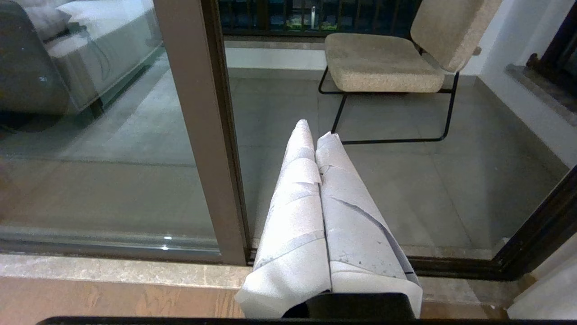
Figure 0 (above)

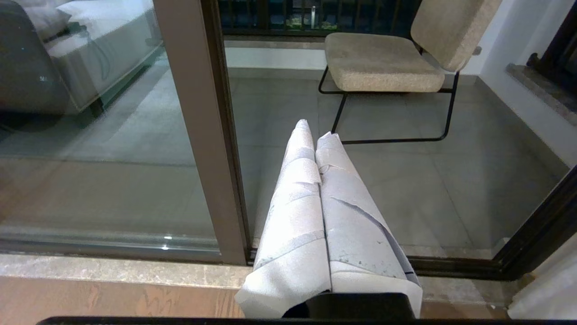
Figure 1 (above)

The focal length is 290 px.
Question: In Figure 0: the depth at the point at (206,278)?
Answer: 101.8 cm

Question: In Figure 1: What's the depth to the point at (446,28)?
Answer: 143.9 cm

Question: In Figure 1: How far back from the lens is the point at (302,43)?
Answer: 207.0 cm

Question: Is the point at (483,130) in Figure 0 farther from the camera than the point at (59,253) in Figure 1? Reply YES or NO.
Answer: YES

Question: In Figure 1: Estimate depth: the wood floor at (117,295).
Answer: 97.9 cm

